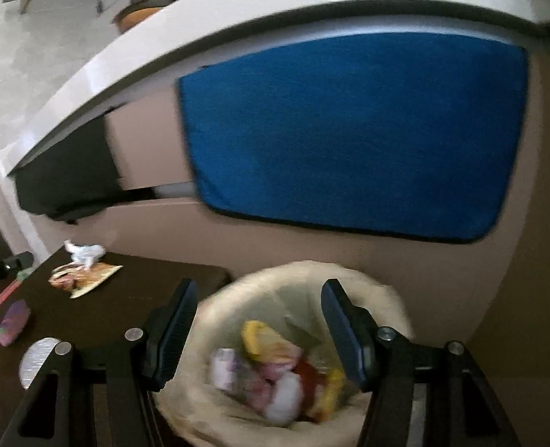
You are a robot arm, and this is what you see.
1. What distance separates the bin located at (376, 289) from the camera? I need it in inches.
The depth is 10.1 inches.
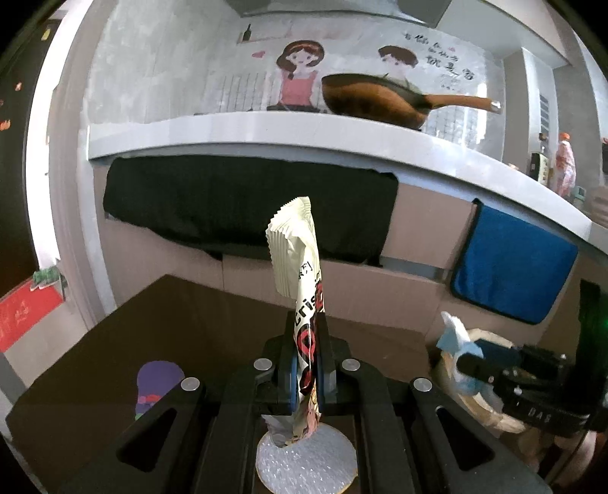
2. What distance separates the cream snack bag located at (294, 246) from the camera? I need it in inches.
The depth is 3.9 inches.
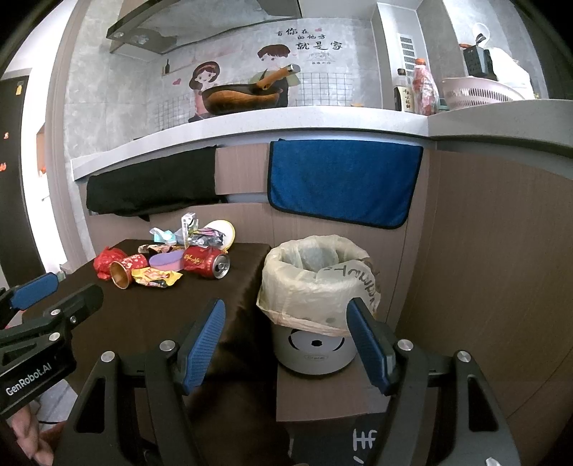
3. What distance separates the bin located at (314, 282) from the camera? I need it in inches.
The depth is 14.9 inches.
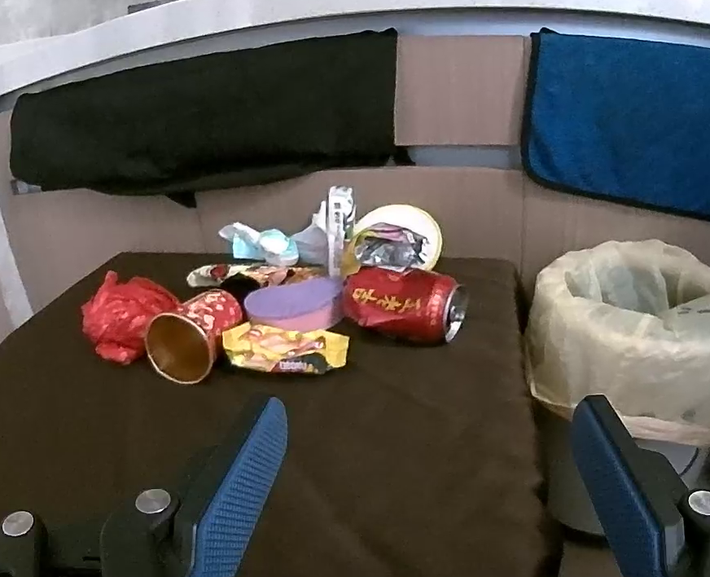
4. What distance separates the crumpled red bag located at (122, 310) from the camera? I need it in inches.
The depth is 17.5 inches.
